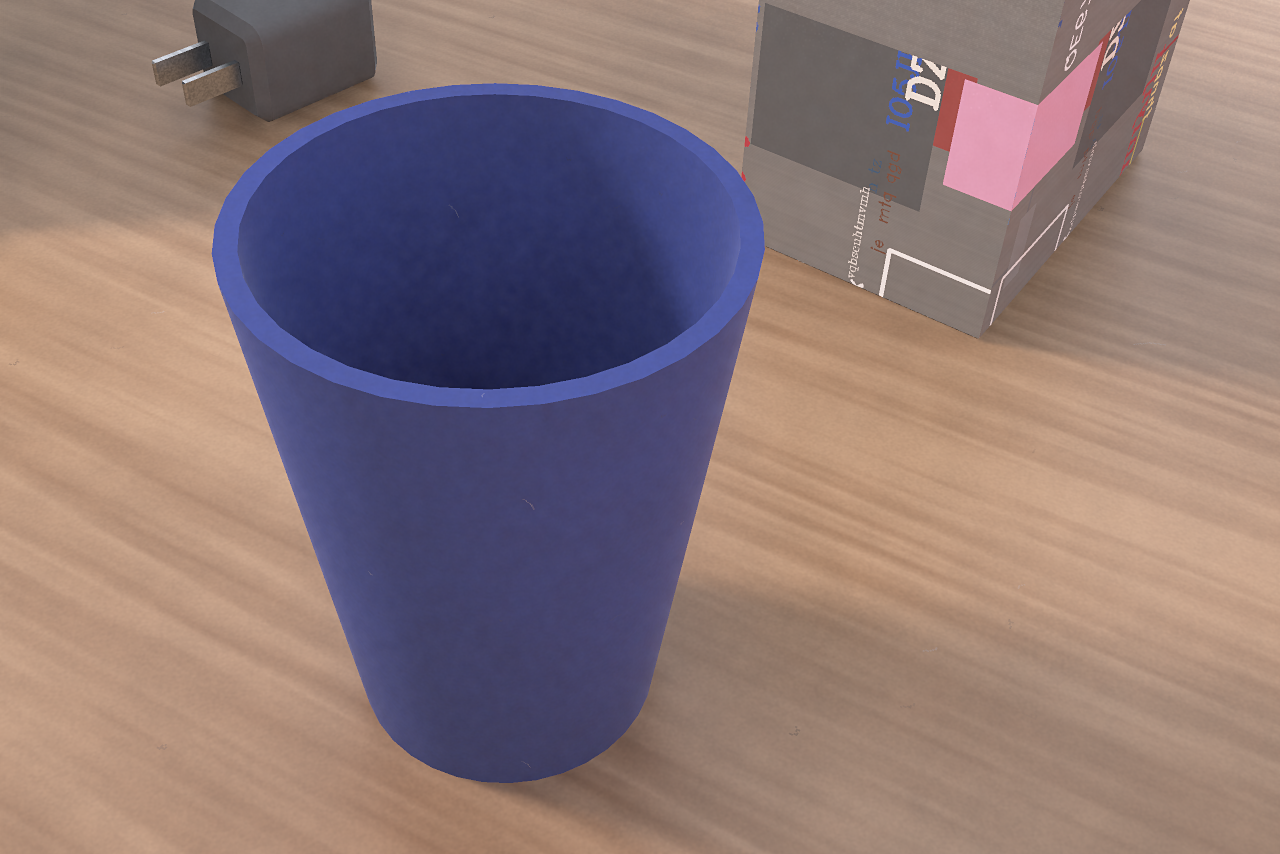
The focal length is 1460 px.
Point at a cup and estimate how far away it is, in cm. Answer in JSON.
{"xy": [504, 496], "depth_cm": 17.0}
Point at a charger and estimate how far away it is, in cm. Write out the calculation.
Pixel: (273, 53)
Edges: (152, 61), (376, 61)
Size in the image = 376 − 152 = 224 px
Physical size ≈ 5.4 cm
Depth = focal length × physical size ÷ size in the image = 1460 × 5.4 ÷ 224 = 35.2 cm
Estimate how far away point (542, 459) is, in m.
0.165
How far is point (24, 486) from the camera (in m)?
0.267
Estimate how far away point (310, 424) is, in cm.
16.9
